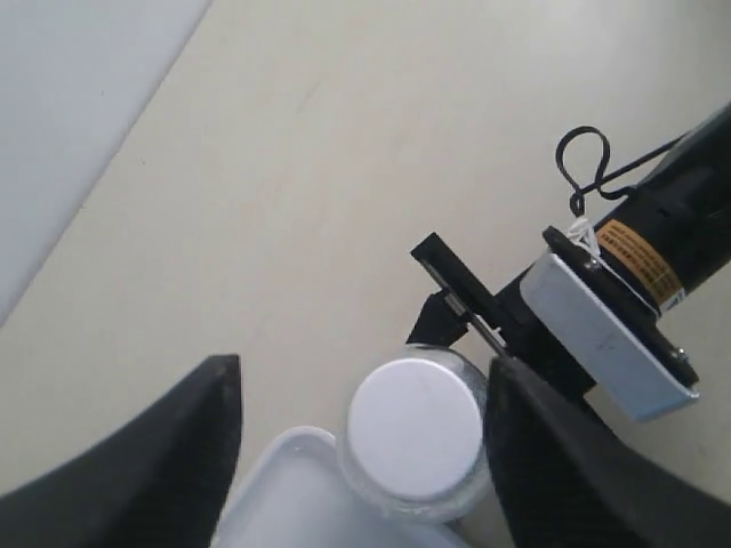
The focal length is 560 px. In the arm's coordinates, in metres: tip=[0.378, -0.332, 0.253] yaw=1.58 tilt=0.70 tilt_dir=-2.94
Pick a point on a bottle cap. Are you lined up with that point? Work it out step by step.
Bottle cap: at (414, 426)
Spot straight below the gripper: (394, 409)
Gap right in the picture ≈ 0.006 m
Gap up in the picture ≈ -0.004 m
Picture right, in the arm's axes = (cos(yaw), sin(yaw)) = (cos(1.58), sin(1.58)) = (-0.009, 1.000)
Picture up, in the arm's axes = (-sin(yaw), cos(yaw)) = (-1.000, -0.009)
Move = gap right · picture right + gap up · picture up = 0.006 · (-0.009, 1.000) + (-0.004) · (-1.000, -0.009) = (0.004, 0.006) m
New position = tip + move = (0.378, -0.332) + (0.004, 0.006) = (0.382, -0.326) m
Distance to move = √(0.004² + 0.006²) = 0.007 m
Lined up (within 0.02 m)? 0.007 < 0.02, so yes
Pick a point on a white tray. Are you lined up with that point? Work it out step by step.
White tray: at (287, 497)
Spot straight below the gripper: (394, 409)
Gap right in the picture ≈ -0.094 m
Gap up in the picture ≈ -0.043 m
Picture right, in the arm's axes = (cos(yaw), sin(yaw)) = (cos(1.58), sin(1.58)) = (-0.009, 1.000)
Picture up, in the arm's axes = (-sin(yaw), cos(yaw)) = (-1.000, -0.009)
Move = gap right · picture right + gap up · picture up = -0.094 · (-0.009, 1.000) + (-0.043) · (-1.000, -0.009) = (0.044, -0.094) m
New position = tip + move = (0.378, -0.332) + (0.044, -0.094) = (0.422, -0.426) m
Distance to move = √(0.044² + (-0.094)²) = 0.104 m
Lined up (within 0.02 m)? 0.104 ≥ 0.02, so no
